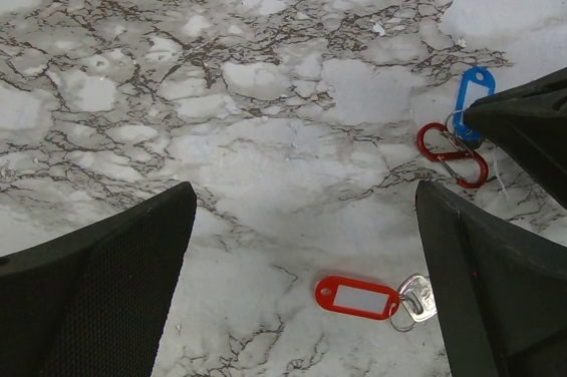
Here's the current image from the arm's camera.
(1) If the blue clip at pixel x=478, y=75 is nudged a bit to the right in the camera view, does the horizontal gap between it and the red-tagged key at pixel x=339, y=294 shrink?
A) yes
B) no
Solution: B) no
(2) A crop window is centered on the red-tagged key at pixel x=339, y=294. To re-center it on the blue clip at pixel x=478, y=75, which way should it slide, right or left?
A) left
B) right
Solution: B) right
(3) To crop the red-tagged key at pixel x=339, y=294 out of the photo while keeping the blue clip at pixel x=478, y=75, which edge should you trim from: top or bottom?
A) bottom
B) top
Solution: A) bottom
